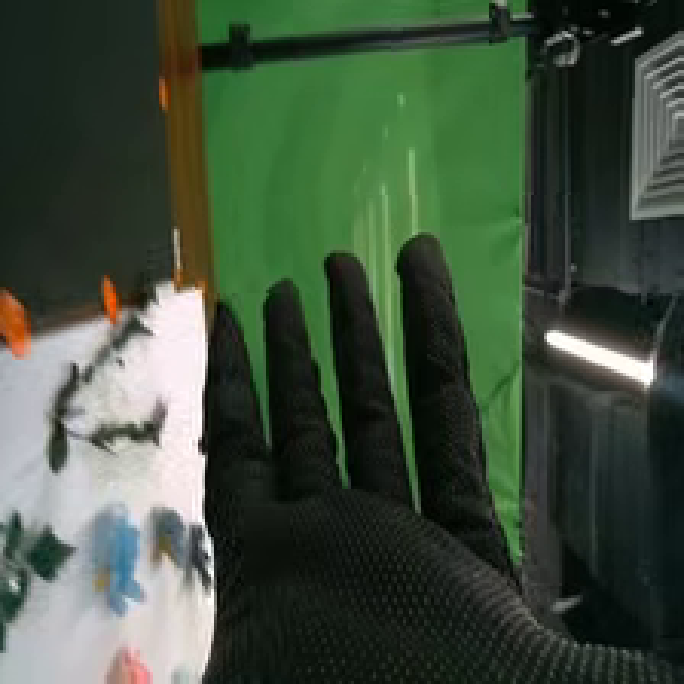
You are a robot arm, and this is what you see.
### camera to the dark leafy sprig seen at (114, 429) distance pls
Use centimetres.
Relative to the camera, the dark leafy sprig seen at (114, 429) sits at a depth of 26.0 centimeters.

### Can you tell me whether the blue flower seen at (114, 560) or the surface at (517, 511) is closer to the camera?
Comparing the blue flower seen at (114, 560) with the surface at (517, 511), the nearer to the camera is the blue flower seen at (114, 560).

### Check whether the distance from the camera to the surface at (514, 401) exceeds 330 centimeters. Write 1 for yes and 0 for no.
0

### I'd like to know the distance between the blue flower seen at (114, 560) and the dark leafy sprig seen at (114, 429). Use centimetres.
From the blue flower seen at (114, 560) to the dark leafy sprig seen at (114, 429) it is 5.4 centimeters.

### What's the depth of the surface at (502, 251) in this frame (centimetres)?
The surface at (502, 251) is at a depth of 146.5 centimeters.

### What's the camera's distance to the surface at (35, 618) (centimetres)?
The distance between the lens and the surface at (35, 618) is 18.6 centimeters.

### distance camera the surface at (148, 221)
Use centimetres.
The surface at (148, 221) is at a depth of 32.6 centimeters.

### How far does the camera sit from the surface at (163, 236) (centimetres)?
Seen from the camera, the surface at (163, 236) lies at a depth of 35.5 centimeters.

